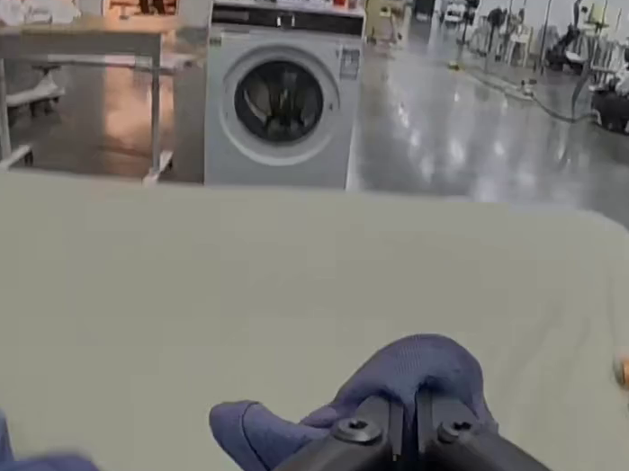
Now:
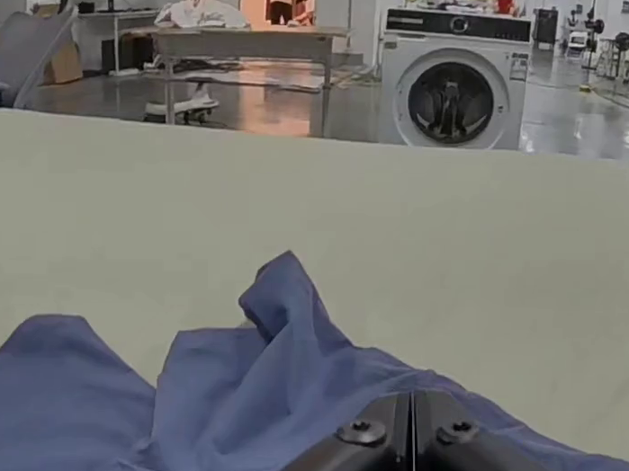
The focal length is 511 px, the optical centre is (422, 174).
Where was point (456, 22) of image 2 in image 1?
[284, 18]
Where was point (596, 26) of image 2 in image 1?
[473, 0]
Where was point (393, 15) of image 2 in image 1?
[219, 10]
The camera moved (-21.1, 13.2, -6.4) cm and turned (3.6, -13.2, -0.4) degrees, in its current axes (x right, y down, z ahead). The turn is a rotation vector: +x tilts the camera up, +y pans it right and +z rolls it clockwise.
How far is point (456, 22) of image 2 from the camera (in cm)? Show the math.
Match in image 1: (284, 18)
Lens distortion: too large to triangulate
Estimated depth ≈ 196.0 cm
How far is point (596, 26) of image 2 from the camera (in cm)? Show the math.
Match in image 1: (473, 0)
Lens distortion: too large to triangulate
Estimated depth ≈ 713.2 cm
